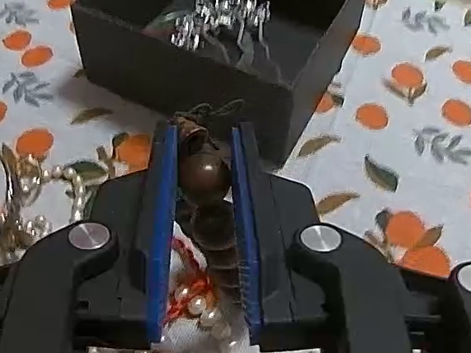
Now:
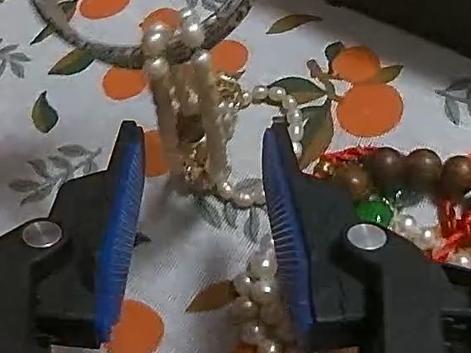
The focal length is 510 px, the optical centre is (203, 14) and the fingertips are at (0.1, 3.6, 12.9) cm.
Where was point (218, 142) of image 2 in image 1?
[18, 209]
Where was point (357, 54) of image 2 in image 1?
[137, 141]
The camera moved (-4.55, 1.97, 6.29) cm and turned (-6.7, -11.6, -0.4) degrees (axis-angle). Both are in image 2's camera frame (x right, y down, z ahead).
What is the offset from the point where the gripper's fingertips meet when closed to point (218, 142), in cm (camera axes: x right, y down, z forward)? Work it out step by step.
In image 1: (18, 209)
Lens distortion: too large to triangulate
Estimated depth ≈ 13.7 cm
Right of the camera = (x − centre x) × depth ÷ focal length = (218 − 203) × 13.7 ÷ 510 = 0.4 cm
Down from the camera = (y − centre y) × depth ÷ focal length = (142 − 14) × 13.7 ÷ 510 = 3.4 cm
Offset = (right, down, depth) − fingertips = (0.4, 3.4, 13.7) − (0.1, 3.6, 12.9) = (0.3, -0.2, 0.8) cm
Between the fingers? maybe
